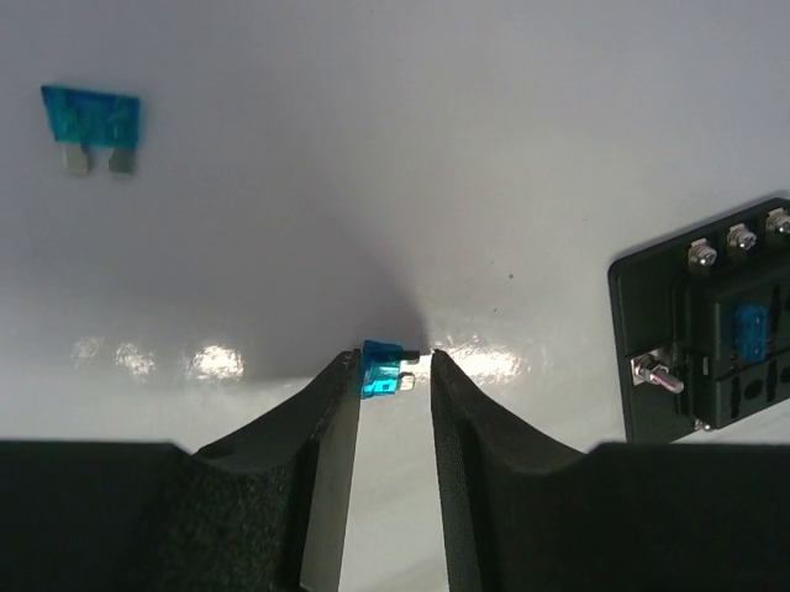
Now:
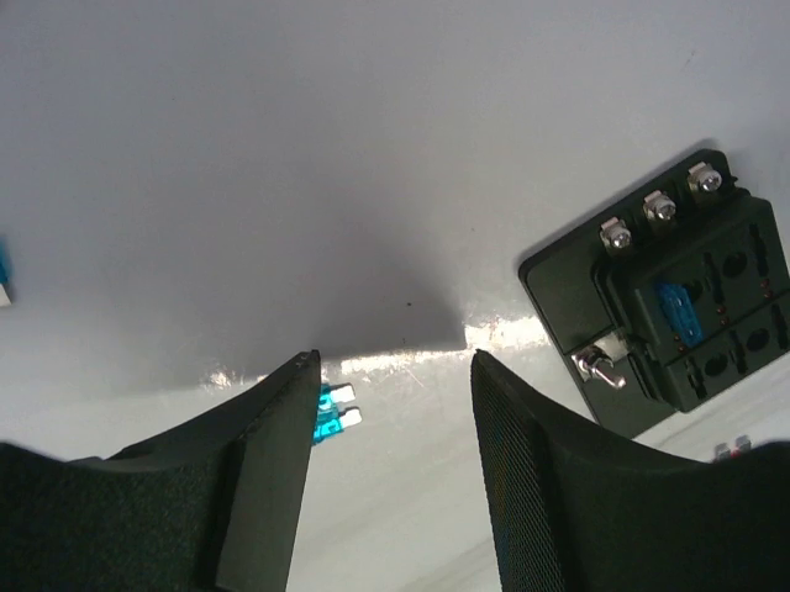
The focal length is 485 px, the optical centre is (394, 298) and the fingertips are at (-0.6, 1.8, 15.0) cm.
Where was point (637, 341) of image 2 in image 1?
[694, 354]
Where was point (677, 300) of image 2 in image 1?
[755, 318]
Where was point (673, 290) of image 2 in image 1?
[753, 309]
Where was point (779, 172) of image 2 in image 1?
out of view
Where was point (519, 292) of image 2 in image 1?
[600, 291]
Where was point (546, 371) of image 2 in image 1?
[602, 371]
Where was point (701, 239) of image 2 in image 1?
[777, 272]
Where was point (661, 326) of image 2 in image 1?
[724, 342]
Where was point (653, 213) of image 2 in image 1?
[735, 242]
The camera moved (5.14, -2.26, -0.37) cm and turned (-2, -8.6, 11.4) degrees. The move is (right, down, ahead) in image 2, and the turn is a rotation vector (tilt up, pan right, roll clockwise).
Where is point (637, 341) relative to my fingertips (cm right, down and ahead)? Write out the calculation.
Same point in image 1: (694, 354)
Lens distortion: small
With the camera's turn undone = (694, 354) rotated by (2, 8.6, -11.4) degrees = (809, 267)
Disparity in x = 809 - 637 = 172 px
Pixels from centre = 809 - 394 = 415 px
Depth = (focal length · move right - pixels from centre · move ahead) / disparity = (485 · 5.14 - 415 · (-0.37)) / 172 = (2492.9 - (-153.55)) / 172 = 2646.45 / 172 = 15.4 cm
Right of the camera = (x - centre x) · depth / focal length = (637 - 394) · 15.4 / 485 = 7.7 cm
Down from the camera = (y - centre y) · depth / focal length = (341 - 298) · 15.4 / 485 = 1.4 cm
From the fingertips = (right, down, depth) - fingertips = (7.7, 1.4, 15.4) - (-0.6, 1.8, 15.0) = (8.3, -0.4, 0.4) cm
Between the fingers? no
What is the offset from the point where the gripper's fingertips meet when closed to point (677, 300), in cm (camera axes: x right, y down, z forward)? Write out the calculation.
Same point in image 1: (755, 318)
Lens distortion: small
With the camera's turn undone = (755, 318) rotated by (2, 8.6, -11.4) degrees = (878, 213)
Disparity in x = 878 - 677 = 201 px
Pixels from centre = 878 - 394 = 484 px
Depth = (focal length · move right - pixels from centre · move ahead) / disparity = (485 · 5.14 - 484 · (-0.37)) / 201 = (2492.9 - (-179.08)) / 201 = 2671.98 / 201 = 13.3 cm
Right of the camera = (x - centre x) · depth / focal length = (677 - 394) · 13.3 / 485 = 7.8 cm
Down from the camera = (y - centre y) · depth / focal length = (300 - 298) · 13.3 / 485 = 0.1 cm
From the fingertips = (right, down, depth) - fingertips = (7.8, 0.1, 13.3) - (-0.6, 1.8, 15.0) = (8.4, -1.7, -1.7) cm
Between the fingers? no
